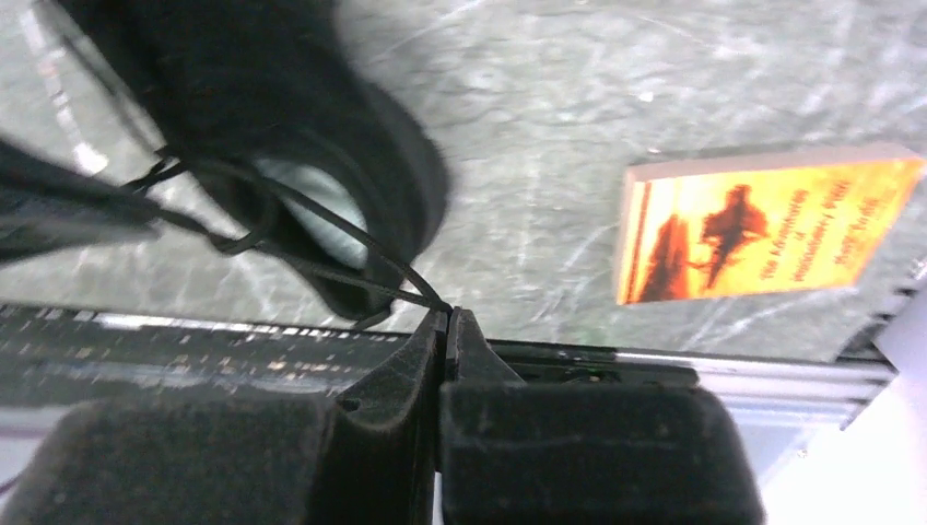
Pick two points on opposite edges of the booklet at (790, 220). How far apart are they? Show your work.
Actual span ≈ 18.4 cm
Opposite edges: (622, 234), (899, 212)
Apparent span = √((899 - 622)² + (234 - 212)²) = 278 px
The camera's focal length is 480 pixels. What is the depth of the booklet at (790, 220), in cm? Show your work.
Distance from the camera = focal length × actual span / apparent span = 480 × 18.4 / 278 = 31.8 cm
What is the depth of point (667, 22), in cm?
25.8
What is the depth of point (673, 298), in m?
0.35
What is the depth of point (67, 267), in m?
0.34
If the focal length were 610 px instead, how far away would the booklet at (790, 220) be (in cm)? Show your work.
Distance from the camera = focal length × actual span / apparent span = 610 × 18.4 / 278 = 40.4 cm
